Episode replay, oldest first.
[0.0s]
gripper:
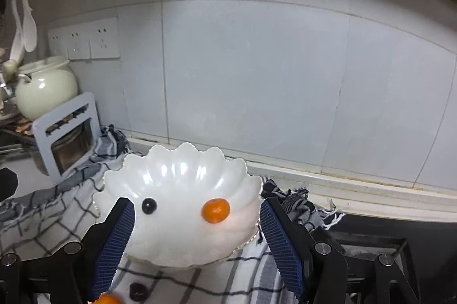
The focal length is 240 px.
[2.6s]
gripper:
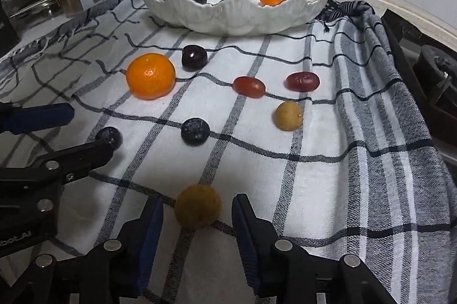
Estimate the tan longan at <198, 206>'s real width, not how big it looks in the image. About 3 centimetres, judging by the image.
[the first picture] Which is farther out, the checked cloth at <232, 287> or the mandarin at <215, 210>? The mandarin is more distant.
